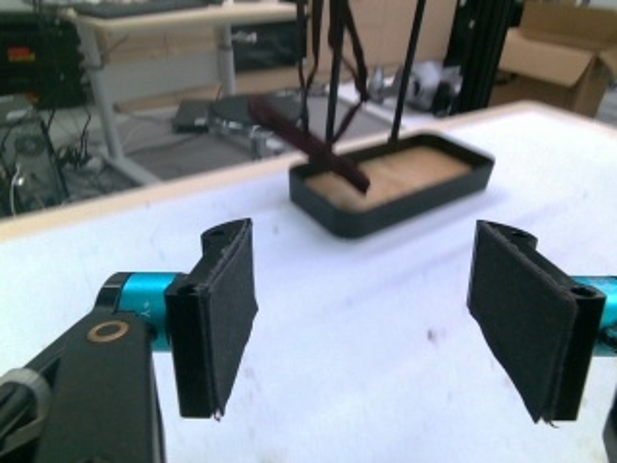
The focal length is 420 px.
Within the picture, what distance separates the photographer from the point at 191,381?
76 mm

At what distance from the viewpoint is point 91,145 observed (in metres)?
1.874

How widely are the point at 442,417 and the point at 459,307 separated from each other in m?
0.088

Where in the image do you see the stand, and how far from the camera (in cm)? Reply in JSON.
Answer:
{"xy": [409, 209], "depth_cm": 36.3}

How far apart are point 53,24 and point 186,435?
2.563 meters

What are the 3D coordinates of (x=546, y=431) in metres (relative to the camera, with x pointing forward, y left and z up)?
(0.211, -0.123, -0.103)

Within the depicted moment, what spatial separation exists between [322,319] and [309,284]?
35mm

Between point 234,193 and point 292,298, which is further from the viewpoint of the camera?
point 234,193

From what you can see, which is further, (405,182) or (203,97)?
(203,97)

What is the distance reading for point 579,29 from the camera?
76.74 inches

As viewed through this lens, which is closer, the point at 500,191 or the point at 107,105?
the point at 500,191

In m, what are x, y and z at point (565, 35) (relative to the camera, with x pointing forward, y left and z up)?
(2.000, -1.268, 0.965)

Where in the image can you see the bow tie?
(309, 139)

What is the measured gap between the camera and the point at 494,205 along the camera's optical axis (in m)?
0.400

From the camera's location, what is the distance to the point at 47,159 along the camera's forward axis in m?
1.393

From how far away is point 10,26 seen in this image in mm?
2070

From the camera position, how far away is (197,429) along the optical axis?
0.679ft

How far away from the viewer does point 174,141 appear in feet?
6.652

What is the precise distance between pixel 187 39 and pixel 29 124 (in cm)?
91.9
